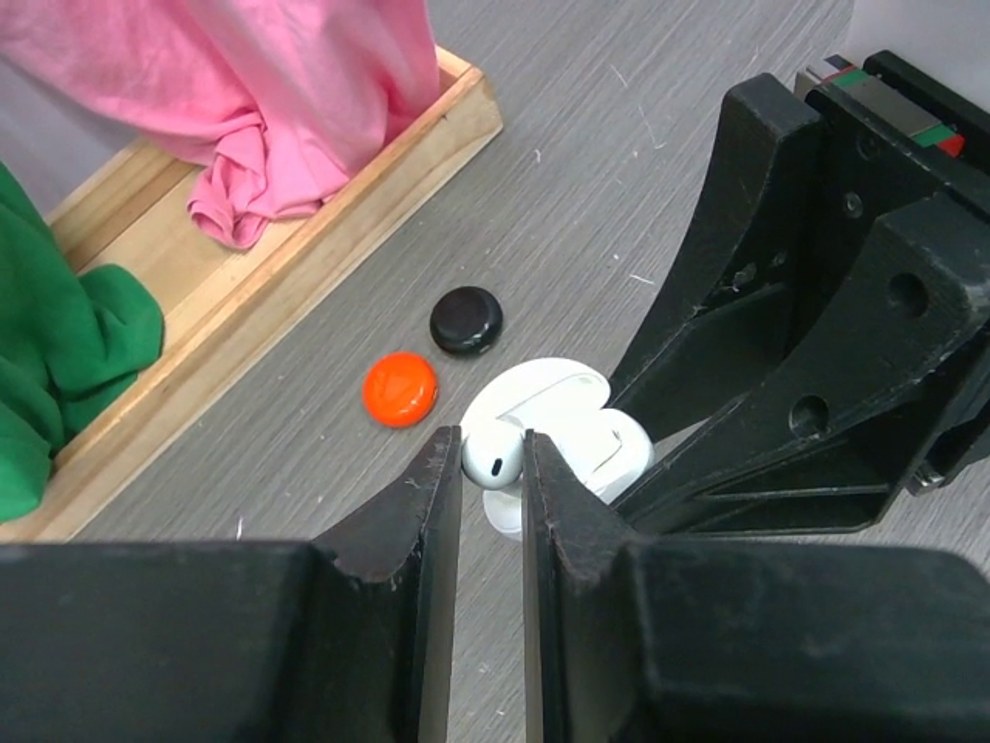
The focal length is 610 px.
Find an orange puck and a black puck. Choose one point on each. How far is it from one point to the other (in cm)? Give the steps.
Orange puck: at (399, 383), depth ≈ 38.4 cm
Black puck: at (466, 318), depth ≈ 39.2 cm
Offset in the image plane ≈ 5.9 cm
Depth offset = 39.2 - 38.4 = 0.8 cm
Distance = √(offset in the image plane² + depth offset²) = √(5.9² + 0.8²) = 6.0 cm
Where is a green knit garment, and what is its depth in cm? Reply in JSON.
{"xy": [78, 333], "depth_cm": 46.1}
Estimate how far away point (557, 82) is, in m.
0.480
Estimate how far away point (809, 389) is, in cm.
12.2
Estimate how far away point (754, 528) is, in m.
0.165
